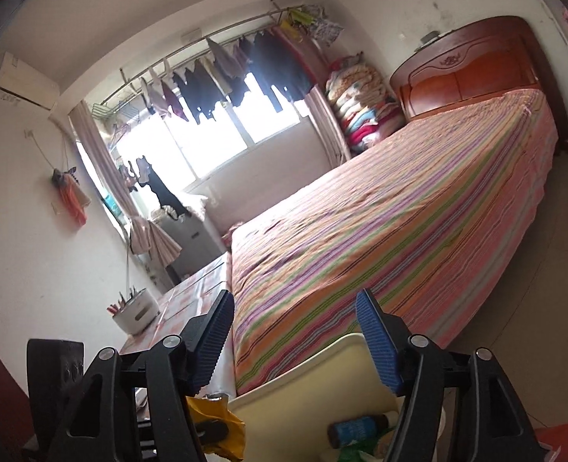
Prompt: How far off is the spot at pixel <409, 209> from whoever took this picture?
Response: ~1.5 ft

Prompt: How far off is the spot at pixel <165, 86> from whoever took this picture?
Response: ~6.0 ft

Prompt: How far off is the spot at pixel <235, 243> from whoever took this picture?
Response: ~4.2 ft

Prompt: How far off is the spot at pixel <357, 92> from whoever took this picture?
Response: ~6.8 ft

